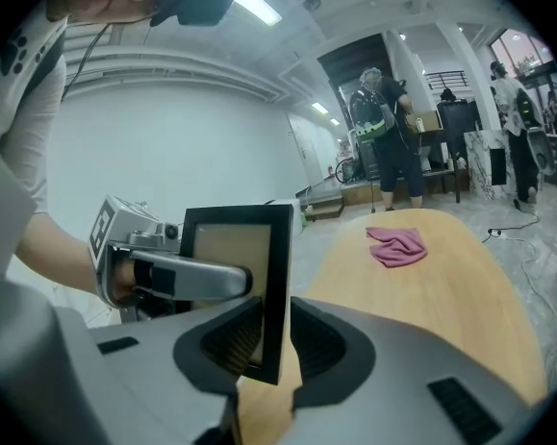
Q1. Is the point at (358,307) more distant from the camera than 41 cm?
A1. Nope

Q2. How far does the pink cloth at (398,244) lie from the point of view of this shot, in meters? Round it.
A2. Approximately 0.34 m.

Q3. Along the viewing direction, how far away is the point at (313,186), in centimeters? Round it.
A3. Maybe 369 cm.

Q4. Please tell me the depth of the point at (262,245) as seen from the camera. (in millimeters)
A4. Roughly 110 mm from the viewpoint.

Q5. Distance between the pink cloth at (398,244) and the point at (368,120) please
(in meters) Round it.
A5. ~1.07 m

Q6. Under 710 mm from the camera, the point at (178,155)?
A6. Nope

